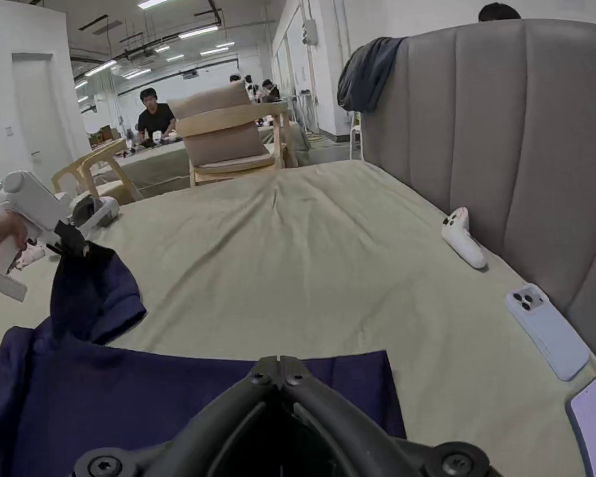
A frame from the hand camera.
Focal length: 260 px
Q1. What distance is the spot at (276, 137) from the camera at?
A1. 121.8 centimeters.

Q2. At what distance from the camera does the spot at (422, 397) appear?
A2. 19.6 centimeters.

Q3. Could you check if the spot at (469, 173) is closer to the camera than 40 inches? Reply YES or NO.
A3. YES.

